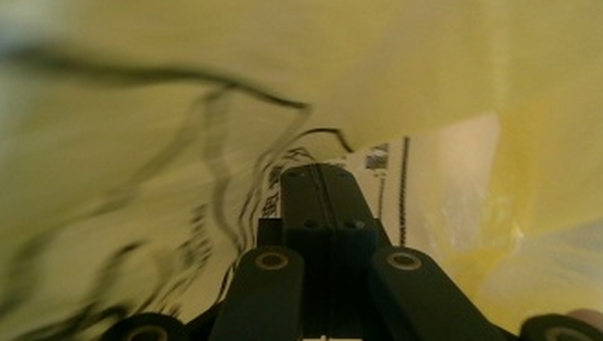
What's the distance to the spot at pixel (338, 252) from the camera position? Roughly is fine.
0.08 m.

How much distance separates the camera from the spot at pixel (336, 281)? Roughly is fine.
0.08 m.

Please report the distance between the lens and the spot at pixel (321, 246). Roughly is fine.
0.08 m.

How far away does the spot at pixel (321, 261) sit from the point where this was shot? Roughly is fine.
0.08 m.

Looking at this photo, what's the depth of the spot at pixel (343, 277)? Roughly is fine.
0.08 m.

